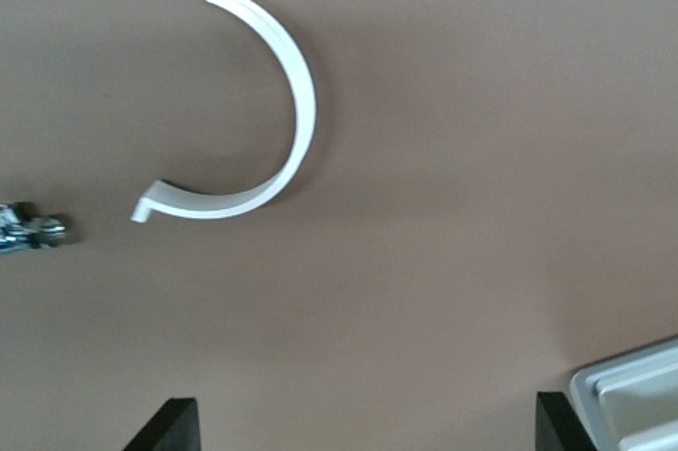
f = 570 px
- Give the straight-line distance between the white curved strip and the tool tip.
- ~11.7 inches
